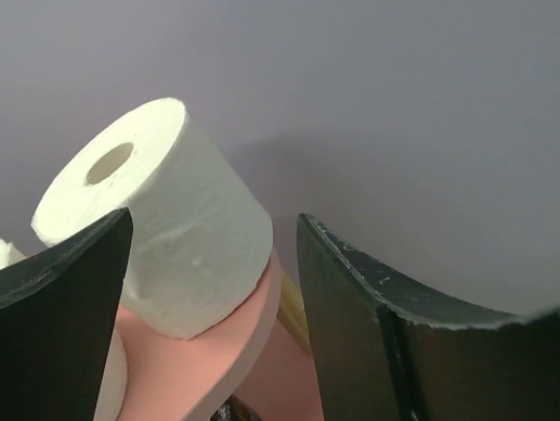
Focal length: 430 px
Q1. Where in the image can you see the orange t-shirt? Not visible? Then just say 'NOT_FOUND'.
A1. NOT_FOUND

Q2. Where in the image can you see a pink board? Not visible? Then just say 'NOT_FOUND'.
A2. (208,364)

